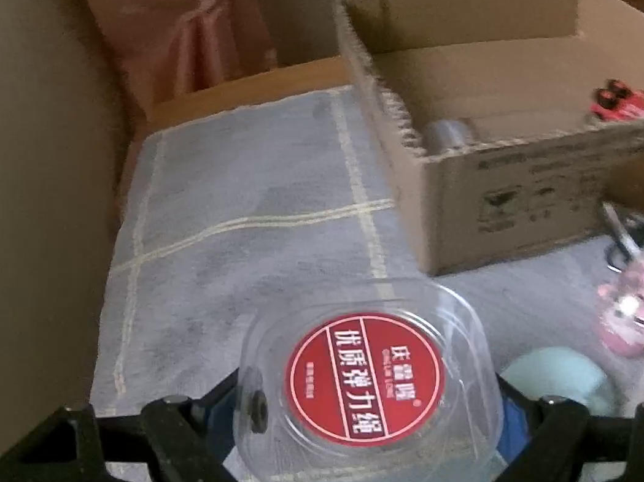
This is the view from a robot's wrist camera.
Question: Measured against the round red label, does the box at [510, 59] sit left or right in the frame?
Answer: Right

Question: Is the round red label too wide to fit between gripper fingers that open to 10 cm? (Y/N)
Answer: N

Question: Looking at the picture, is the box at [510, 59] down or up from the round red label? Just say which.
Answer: Up

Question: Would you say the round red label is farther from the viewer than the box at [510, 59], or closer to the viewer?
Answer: Closer

